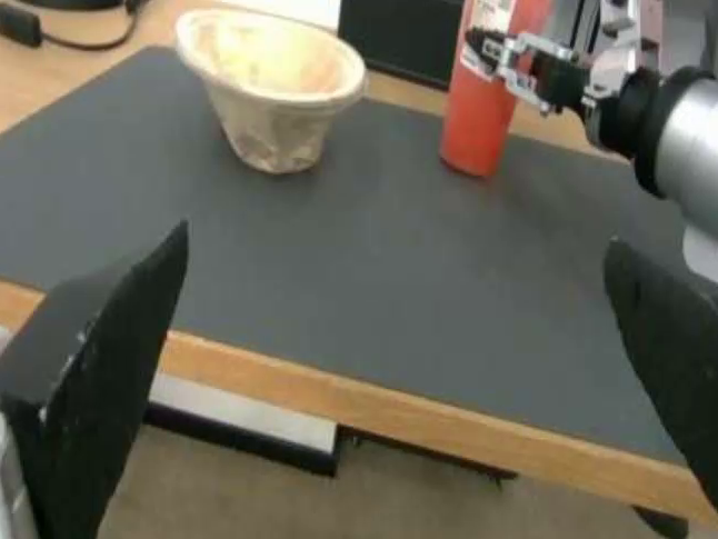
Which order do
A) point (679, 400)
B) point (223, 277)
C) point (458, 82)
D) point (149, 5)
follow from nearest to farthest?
point (679, 400) < point (223, 277) < point (458, 82) < point (149, 5)

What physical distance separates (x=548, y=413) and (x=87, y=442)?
26.0 centimetres

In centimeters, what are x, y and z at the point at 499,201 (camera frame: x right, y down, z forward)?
(12.7, -4.6, 49.0)

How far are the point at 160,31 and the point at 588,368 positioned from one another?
60.5cm

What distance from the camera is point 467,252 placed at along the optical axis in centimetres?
41.2

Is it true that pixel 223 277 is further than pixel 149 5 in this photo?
No

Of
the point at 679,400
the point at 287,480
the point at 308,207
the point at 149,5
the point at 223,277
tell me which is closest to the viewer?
the point at 679,400

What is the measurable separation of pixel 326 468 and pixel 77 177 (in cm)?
97.3

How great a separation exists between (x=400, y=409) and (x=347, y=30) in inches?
20.32

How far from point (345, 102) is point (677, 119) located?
217mm

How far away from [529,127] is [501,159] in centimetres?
13.1

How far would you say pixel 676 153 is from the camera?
1.111ft

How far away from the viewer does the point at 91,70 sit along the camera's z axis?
54.7cm

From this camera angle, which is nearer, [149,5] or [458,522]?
[149,5]

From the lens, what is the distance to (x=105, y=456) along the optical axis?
93 mm

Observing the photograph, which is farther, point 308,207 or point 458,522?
point 458,522

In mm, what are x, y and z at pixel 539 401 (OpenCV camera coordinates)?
(101, 55, 303)

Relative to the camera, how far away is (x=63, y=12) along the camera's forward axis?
682 mm

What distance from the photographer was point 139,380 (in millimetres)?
106

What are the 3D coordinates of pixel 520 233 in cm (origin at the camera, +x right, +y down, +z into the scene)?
(13.4, -2.2, 45.0)

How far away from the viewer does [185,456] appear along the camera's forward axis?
49.59 inches

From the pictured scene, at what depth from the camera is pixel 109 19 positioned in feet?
2.278

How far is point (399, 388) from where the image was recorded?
0.955 ft
